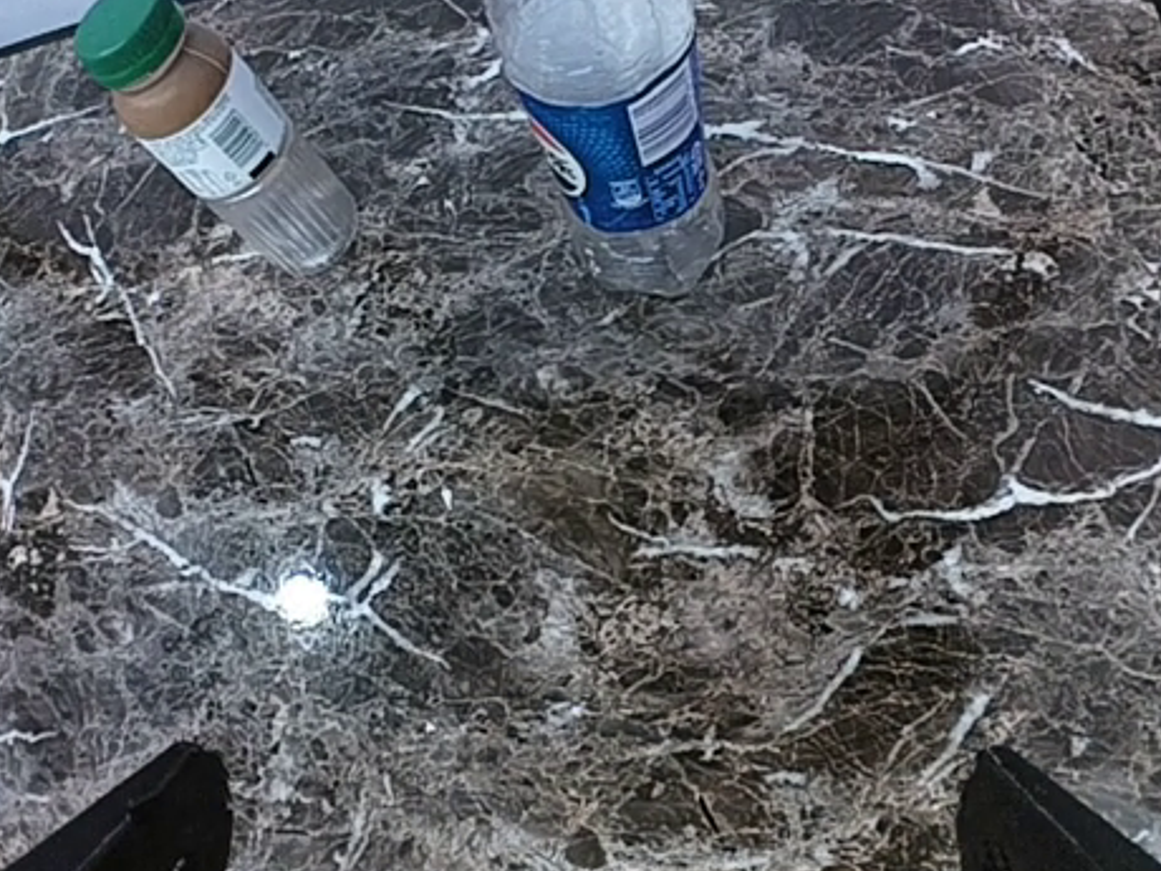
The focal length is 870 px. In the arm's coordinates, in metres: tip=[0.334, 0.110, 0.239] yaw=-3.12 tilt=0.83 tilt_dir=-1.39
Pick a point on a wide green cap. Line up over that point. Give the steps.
Wide green cap: at (135, 26)
Spot straight below the gripper: (701, 725)
Error right in the picture ≈ -0.169 m
Error up in the picture ≈ 0.220 m
Picture right, in the arm's axes = (cos(yaw), sin(yaw)) = (cos(-3.12), sin(-3.12)) = (-1.000, -0.022)
Picture up, in the arm's axes = (-sin(yaw), cos(yaw)) = (0.022, -1.000)
Move = error right · picture right + error up · picture up = -0.169 · (-1.000, -0.022) + 0.220 · (0.022, -1.000) = (0.174, -0.216) m
New position = tip + move = (0.334, 0.110) + (0.174, -0.216) = (0.508, -0.106) m
Distance to move = √(0.174² + (-0.216)²) = 0.277 m
Lined up to begin with (within 0.02 m)? 0.277 ≥ 0.02, so no
